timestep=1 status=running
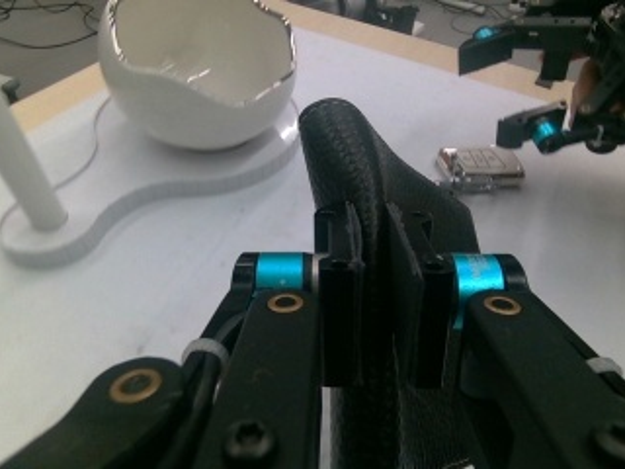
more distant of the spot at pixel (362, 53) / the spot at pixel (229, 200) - the spot at pixel (362, 53)
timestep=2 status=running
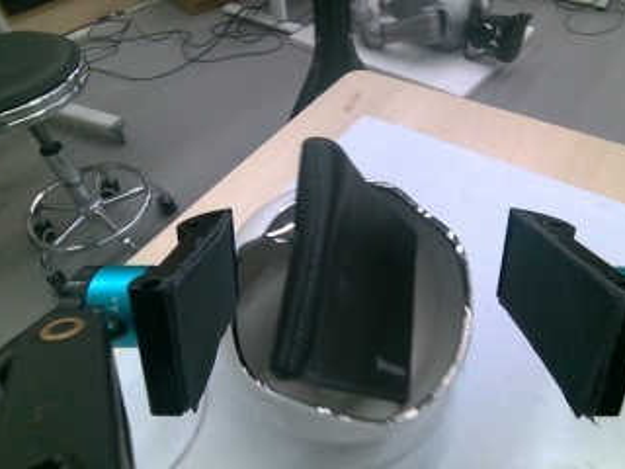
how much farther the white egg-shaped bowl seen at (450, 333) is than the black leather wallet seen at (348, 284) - 0.029 m
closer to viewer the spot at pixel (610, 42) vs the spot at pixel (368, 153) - the spot at pixel (368, 153)
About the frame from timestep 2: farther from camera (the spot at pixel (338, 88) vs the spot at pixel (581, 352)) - the spot at pixel (338, 88)
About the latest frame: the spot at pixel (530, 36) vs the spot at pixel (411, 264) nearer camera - the spot at pixel (411, 264)
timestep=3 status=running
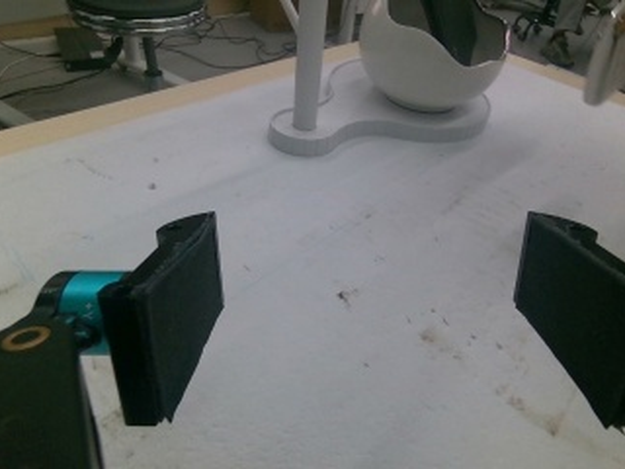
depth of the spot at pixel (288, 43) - 2.265 m
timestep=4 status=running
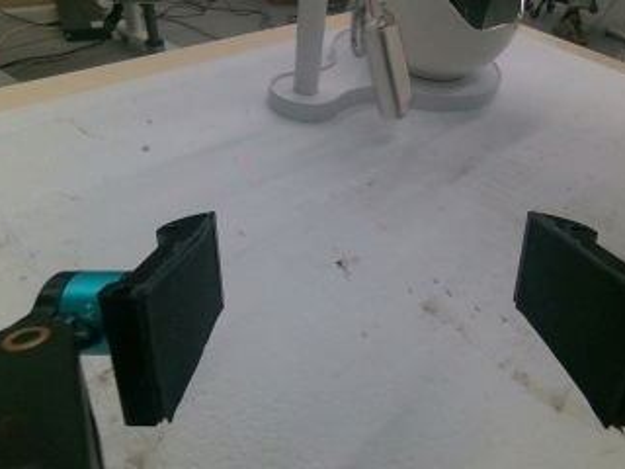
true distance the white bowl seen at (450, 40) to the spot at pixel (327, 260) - 0.218 m
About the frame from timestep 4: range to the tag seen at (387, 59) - 0.273 m
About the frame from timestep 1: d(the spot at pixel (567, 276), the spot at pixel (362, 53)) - 0.338 m
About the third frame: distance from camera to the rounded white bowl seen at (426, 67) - 0.345 m
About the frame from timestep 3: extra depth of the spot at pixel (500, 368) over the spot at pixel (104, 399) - 0.029 m
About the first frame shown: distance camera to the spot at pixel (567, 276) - 0.283 m
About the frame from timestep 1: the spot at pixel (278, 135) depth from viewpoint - 0.352 m
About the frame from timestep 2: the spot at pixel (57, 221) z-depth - 1.199 m
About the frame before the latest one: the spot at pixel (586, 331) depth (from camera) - 0.079 m
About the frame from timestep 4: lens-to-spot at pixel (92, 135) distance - 0.288 m
